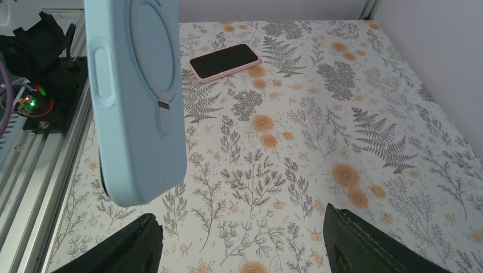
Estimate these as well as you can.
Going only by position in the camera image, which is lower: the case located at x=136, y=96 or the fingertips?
the fingertips
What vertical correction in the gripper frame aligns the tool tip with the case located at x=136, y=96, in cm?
up 4.4 cm
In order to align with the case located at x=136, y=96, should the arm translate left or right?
left
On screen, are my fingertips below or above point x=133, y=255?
above
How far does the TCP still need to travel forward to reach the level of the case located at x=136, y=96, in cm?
2.7 cm
